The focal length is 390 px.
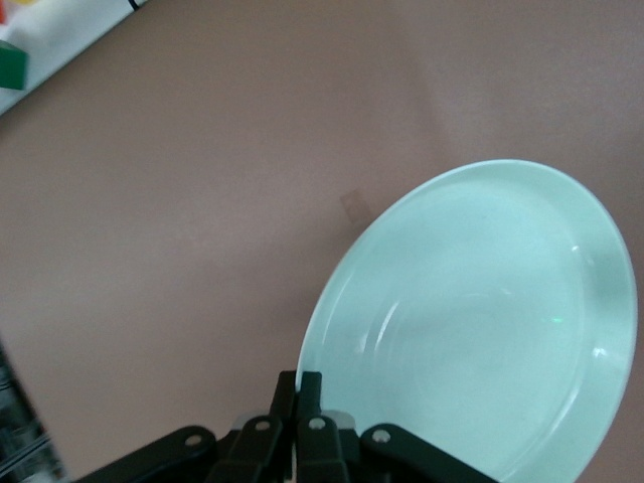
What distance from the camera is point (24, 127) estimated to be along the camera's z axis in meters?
0.518

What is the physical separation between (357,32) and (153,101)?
242mm

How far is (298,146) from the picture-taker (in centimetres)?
38.6

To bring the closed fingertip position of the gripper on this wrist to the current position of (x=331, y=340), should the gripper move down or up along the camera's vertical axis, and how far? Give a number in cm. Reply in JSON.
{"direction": "up", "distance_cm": 2.5}

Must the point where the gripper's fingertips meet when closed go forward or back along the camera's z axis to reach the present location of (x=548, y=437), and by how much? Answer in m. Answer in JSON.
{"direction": "forward", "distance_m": 0.032}

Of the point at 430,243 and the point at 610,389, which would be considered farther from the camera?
the point at 610,389

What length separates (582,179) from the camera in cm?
30.8

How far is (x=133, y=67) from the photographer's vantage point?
1.428 ft

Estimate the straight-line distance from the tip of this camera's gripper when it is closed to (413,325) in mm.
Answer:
55

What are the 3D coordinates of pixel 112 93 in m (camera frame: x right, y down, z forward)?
(-0.250, -0.179, 0.453)

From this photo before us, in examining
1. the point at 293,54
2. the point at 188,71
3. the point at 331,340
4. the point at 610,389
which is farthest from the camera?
the point at 188,71

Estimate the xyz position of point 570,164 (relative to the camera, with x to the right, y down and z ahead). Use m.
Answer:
(0.195, -0.065, 0.308)

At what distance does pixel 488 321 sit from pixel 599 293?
0.199 feet

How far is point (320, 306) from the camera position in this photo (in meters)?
0.147

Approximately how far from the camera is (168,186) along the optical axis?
1.491 feet

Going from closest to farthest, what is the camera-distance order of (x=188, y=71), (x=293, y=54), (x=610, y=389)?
(x=610, y=389), (x=293, y=54), (x=188, y=71)

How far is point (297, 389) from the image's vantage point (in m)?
0.145

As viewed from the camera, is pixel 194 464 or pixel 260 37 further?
pixel 260 37

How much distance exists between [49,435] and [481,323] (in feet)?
2.591

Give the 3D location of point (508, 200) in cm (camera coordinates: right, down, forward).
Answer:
(7.7, -1.9, 16.3)

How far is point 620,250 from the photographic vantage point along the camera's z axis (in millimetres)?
177

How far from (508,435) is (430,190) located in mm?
131

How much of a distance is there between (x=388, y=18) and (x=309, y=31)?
74 mm

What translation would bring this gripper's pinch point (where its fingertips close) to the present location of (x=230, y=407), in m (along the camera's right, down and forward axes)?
(-0.111, 0.145, 0.334)

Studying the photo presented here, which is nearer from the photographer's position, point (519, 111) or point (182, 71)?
point (519, 111)

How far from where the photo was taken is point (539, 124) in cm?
31.0

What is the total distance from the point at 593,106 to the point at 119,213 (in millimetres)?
510
